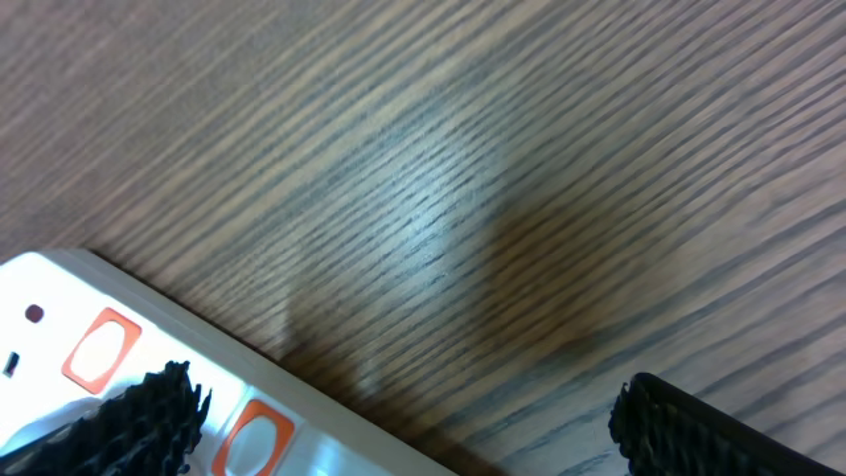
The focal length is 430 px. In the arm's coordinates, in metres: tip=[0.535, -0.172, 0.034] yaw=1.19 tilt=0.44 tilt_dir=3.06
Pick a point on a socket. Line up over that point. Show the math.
Socket: at (146, 351)
Going straight down, the gripper lands at: (437, 345)
Error right in the picture: about -0.085 m
Error up in the picture: about 0.000 m
Picture right, in the arm's axes = (cos(yaw), sin(yaw)) = (cos(1.19), sin(1.19)) = (0.372, 0.928)
Picture up, in the arm's axes = (-sin(yaw), cos(yaw)) = (-0.928, 0.372)
Move = error right * picture right + error up * picture up = -0.085 * (0.372, 0.928) + 0.000 * (-0.928, 0.372) = (-0.032, -0.079) m
New position = tip + move = (0.535, -0.172) + (-0.032, -0.079) = (0.503, -0.251) m
Length of the move = sqrt((-0.032)^2 + (-0.079)^2) = 0.085 m
Already lined up (within 0.02 m)? 0.085 >= 0.02, so no
